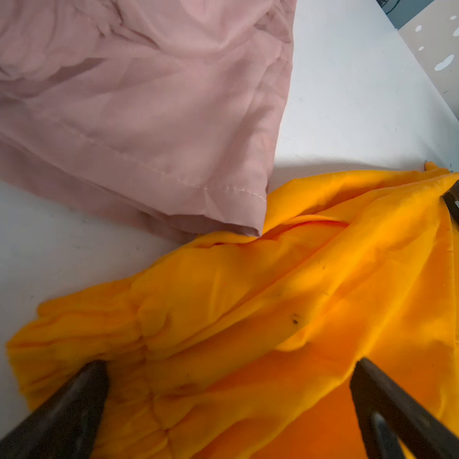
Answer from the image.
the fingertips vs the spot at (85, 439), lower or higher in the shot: higher
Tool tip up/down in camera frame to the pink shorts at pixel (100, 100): up
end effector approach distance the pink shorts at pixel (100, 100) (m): 0.063
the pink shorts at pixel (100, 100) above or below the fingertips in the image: above
